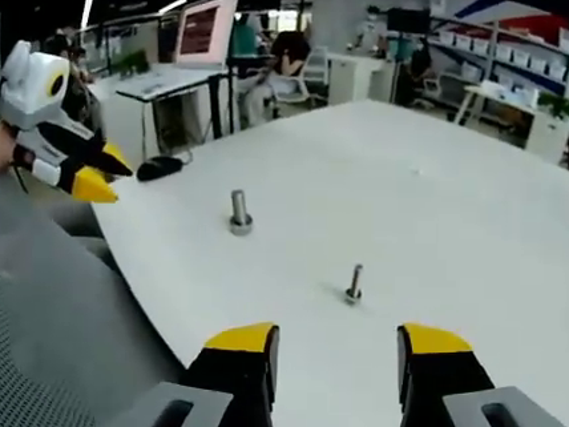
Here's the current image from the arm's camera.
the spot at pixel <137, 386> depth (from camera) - 8.9 in
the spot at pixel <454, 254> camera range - 14.5 in
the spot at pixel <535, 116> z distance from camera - 68.8 in
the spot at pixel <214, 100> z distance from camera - 37.4 in
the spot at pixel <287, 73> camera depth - 92.9 in
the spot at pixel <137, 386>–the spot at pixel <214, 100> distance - 36.8 in
